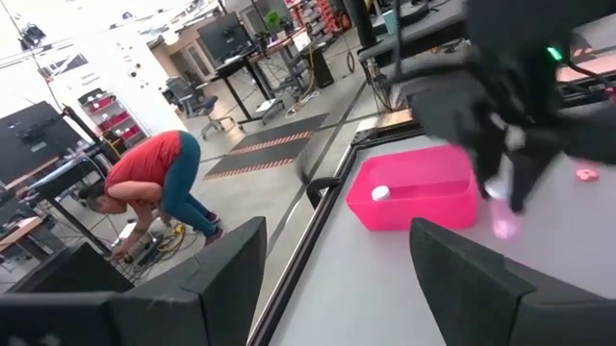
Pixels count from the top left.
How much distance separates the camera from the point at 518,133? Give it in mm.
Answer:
Its depth is about 231 mm.
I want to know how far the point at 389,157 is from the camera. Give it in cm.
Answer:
The depth is 54.8 cm.
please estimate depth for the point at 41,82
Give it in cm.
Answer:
The camera is 377.3 cm from the point at 41,82.
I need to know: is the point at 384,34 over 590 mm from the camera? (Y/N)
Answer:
Y
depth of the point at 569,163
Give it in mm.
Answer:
The depth is 430 mm.
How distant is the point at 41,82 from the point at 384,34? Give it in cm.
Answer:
Estimated: 455.8 cm.
